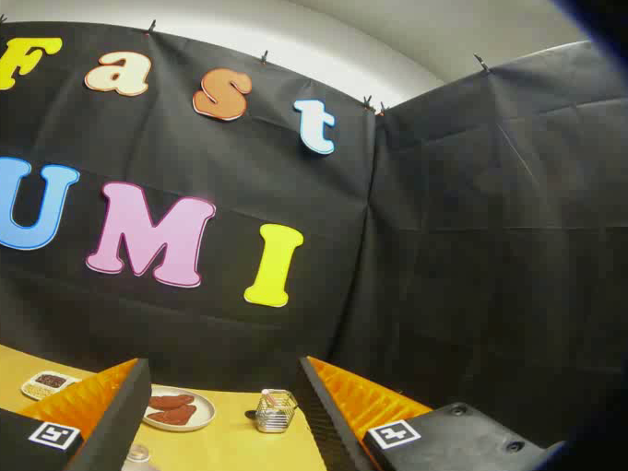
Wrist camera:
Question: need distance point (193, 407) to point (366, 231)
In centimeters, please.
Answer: About 88.4 cm.

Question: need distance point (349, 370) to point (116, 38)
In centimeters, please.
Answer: About 168.8 cm.

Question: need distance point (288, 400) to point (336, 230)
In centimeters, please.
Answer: About 67.6 cm.

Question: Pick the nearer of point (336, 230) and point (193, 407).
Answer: Point (193, 407).

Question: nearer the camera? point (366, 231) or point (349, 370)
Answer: Point (349, 370).

